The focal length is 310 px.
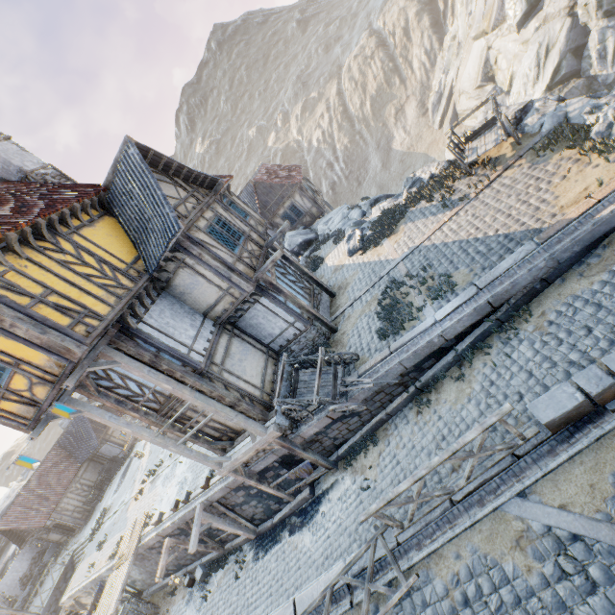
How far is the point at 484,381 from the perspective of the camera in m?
8.14

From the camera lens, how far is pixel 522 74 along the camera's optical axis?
2467 centimetres

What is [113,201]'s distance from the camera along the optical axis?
11047mm

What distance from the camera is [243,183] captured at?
233 ft

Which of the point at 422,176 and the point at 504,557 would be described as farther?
the point at 422,176

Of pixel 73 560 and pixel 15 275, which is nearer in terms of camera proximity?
pixel 15 275

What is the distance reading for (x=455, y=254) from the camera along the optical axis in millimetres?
9938

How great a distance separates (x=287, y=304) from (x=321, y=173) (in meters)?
45.3

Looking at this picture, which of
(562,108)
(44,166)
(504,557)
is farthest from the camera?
(44,166)

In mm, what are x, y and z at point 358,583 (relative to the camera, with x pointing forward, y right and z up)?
(6195, 1036, -5566)

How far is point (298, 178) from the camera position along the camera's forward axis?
24.8 metres

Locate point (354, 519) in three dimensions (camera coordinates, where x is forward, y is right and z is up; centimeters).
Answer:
(1003, 152, -691)

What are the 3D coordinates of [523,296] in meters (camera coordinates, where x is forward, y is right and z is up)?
(7.90, 5.54, 0.28)

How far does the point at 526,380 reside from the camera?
7266mm

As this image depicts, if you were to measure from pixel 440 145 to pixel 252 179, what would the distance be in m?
24.7

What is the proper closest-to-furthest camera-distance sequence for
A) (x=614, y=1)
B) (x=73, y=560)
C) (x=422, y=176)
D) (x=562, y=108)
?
1. (x=562, y=108)
2. (x=422, y=176)
3. (x=614, y=1)
4. (x=73, y=560)

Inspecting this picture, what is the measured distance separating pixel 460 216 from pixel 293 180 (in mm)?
16600

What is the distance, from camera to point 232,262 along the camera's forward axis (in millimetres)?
11055

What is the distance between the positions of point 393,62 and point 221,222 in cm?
4976

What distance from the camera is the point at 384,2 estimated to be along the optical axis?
2068 inches

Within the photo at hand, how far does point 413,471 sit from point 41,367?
1010 cm

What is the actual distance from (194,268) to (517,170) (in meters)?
11.1

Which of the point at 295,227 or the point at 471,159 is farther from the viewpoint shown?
the point at 295,227
